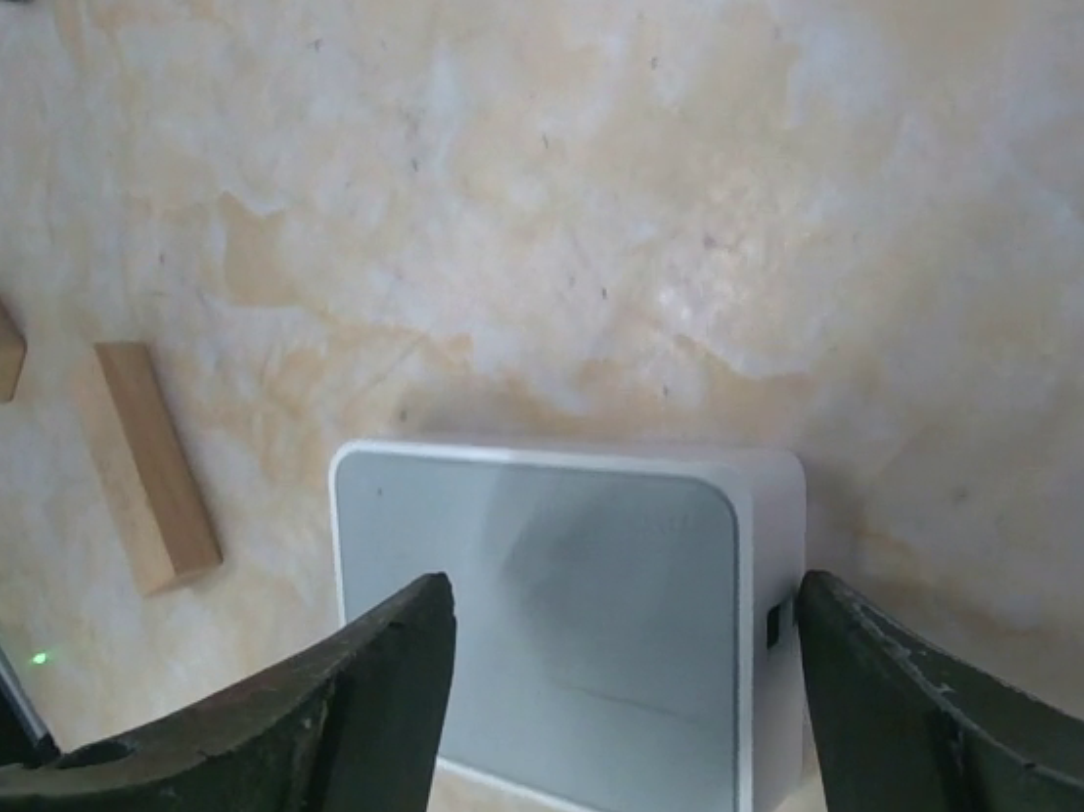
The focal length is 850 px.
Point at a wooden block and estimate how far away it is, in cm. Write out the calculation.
Pixel: (157, 507)
Endpoints: (100, 345), (183, 581)
Apparent span = √((183 - 100)² + (581 - 345)²) = 250 px
Physical span ≈ 7.6 cm
Distance from the camera = focal length × physical span / apparent span = 850 × 7.6 / 250 = 25.8 cm
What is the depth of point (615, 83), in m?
0.16
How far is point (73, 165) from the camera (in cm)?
26.9
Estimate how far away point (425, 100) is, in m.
0.18
